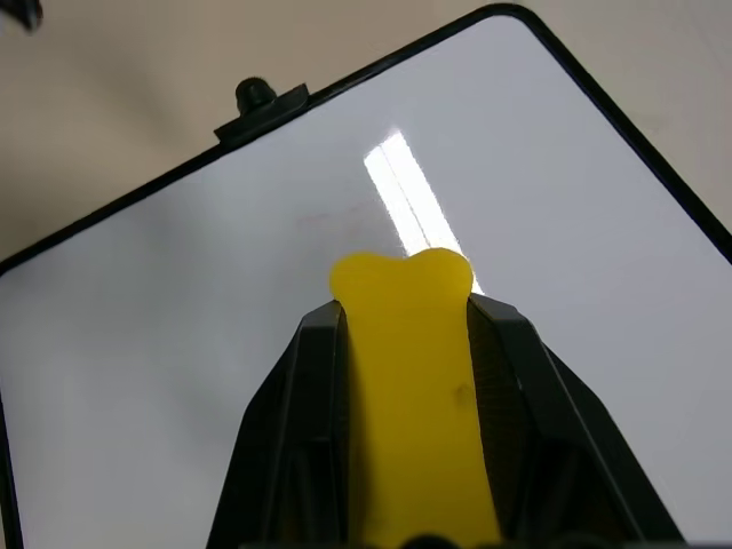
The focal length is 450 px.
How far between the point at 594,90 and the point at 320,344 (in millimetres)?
117

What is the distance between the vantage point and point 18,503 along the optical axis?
0.398ft

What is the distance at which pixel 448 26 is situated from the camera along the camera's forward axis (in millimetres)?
146

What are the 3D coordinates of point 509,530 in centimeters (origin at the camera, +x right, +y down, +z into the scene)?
(2.4, 4.1, 7.1)

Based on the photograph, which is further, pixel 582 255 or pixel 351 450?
pixel 582 255

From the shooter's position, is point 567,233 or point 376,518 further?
point 567,233

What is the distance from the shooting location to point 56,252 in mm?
144

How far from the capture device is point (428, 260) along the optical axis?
10.2 centimetres

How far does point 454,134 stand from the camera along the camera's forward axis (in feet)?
0.446

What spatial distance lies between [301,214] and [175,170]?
0.156 feet

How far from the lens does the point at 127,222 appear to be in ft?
0.472

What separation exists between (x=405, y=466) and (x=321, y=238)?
7.0cm

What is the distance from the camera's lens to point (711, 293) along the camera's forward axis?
0.373 feet

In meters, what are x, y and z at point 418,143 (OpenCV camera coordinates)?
(0.018, -0.040, 0.137)

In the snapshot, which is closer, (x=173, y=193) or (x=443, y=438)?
(x=443, y=438)

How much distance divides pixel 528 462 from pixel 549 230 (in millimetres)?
78

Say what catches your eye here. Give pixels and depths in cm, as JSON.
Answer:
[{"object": "eraser", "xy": [406, 378], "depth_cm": 9.0}]

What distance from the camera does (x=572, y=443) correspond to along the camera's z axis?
61 mm
